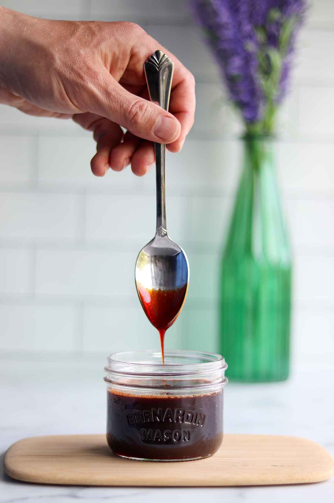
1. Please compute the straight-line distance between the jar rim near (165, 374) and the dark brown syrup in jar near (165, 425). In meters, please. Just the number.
0.030
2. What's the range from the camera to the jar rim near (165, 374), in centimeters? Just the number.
54.4
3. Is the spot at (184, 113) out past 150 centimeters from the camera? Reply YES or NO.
NO.
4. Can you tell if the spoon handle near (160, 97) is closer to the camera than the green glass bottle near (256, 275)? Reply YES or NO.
YES.
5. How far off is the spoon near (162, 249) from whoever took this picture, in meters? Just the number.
0.594
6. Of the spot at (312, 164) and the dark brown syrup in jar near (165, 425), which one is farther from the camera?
spot at (312, 164)
